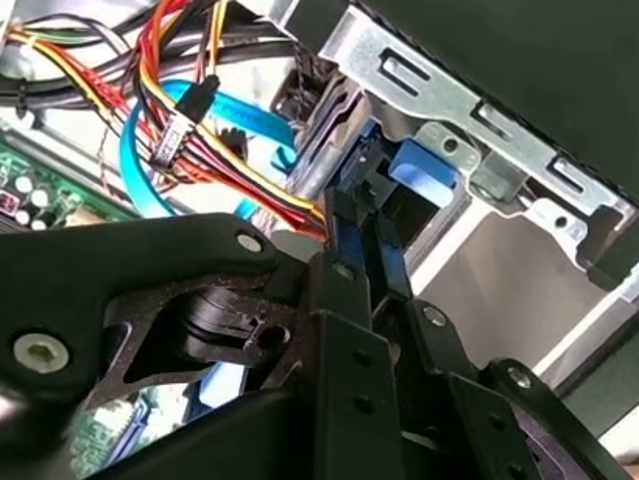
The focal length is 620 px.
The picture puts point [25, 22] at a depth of 26.9 centimetres.
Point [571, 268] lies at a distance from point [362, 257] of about 8.9 centimetres.
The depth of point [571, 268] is 19.2 centimetres.
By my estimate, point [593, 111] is 13.1 centimetres from the camera.
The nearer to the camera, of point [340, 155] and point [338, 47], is point [338, 47].
